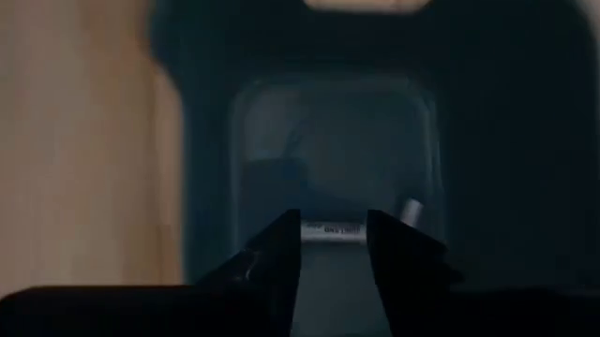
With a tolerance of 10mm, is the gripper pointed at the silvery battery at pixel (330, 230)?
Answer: no
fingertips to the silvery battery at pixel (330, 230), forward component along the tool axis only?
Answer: 5cm
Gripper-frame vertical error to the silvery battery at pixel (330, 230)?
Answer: 3cm down
